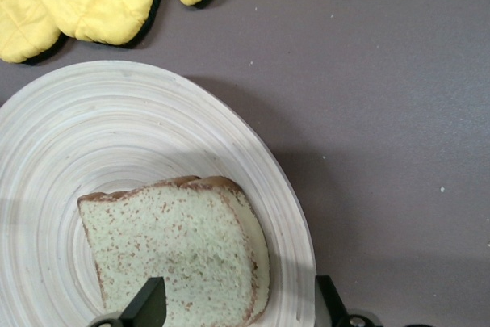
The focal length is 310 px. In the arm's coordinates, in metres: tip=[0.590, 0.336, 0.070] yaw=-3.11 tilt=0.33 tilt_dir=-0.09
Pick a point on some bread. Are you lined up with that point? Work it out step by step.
Bread: pixel (189, 230)
Spot straight below the gripper: (253, 270)
Offset right in the picture ≈ -0.040 m
Offset up in the picture ≈ 0.022 m
Picture right, in the arm's axes = (cos(yaw), sin(yaw)) = (cos(-3.11), sin(-3.11)) = (-1.000, -0.032)
Picture up, in the arm's axes = (-sin(yaw), cos(yaw)) = (0.032, -1.000)
Move = offset right * picture right + offset up * picture up = -0.040 * (-1.000, -0.032) + 0.022 * (0.032, -1.000) = (0.041, -0.021) m
Goal = tip + move = (0.590, 0.336) + (0.041, -0.021) = (0.631, 0.315) m
Length of the move = sqrt(0.041^2 + (-0.021)^2) = 0.046 m
Lined up (within 0.02 m)? 0.046 >= 0.02, so no
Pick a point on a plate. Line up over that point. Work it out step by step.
Plate: pixel (106, 125)
Spot straight below the gripper: (253, 270)
Offset right in the picture ≈ -0.124 m
Offset up in the picture ≈ 0.091 m
Picture right, in the arm's axes = (cos(yaw), sin(yaw)) = (cos(-3.11), sin(-3.11)) = (-1.000, -0.032)
Picture up, in the arm's axes = (-sin(yaw), cos(yaw)) = (0.032, -1.000)
Move = offset right * picture right + offset up * picture up = -0.124 * (-1.000, -0.032) + 0.091 * (0.032, -1.000) = (0.127, -0.087) m
Goal = tip + move = (0.590, 0.336) + (0.127, -0.087) = (0.717, 0.249) m
Length of the move = sqrt(0.127^2 + (-0.087)^2) = 0.154 m
Lined up already (within 0.02 m)? 0.154 >= 0.02, so no
